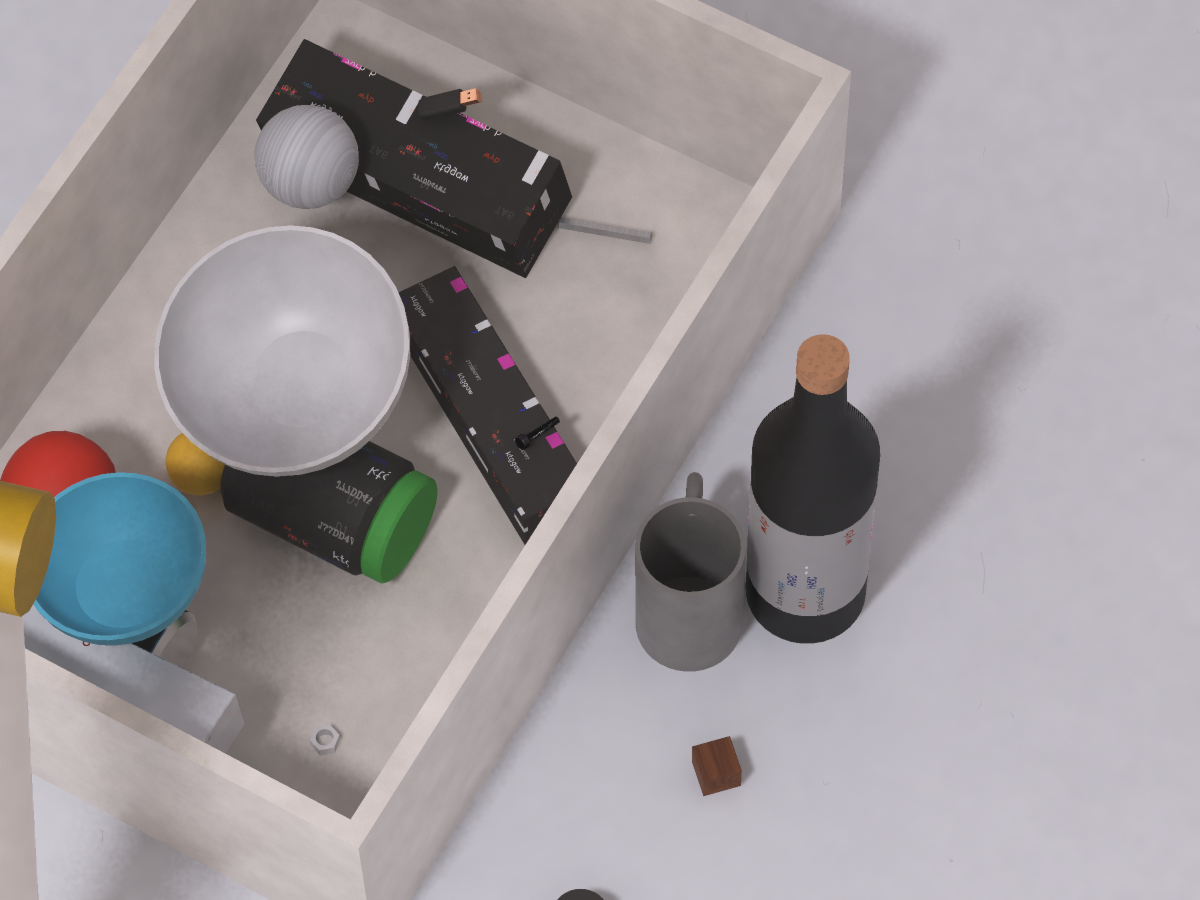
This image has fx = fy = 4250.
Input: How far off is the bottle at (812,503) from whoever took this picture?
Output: 2.50 m
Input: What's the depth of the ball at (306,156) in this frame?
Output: 2.69 m
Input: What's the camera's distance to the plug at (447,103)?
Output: 2.74 m
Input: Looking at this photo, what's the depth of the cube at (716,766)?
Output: 2.60 m
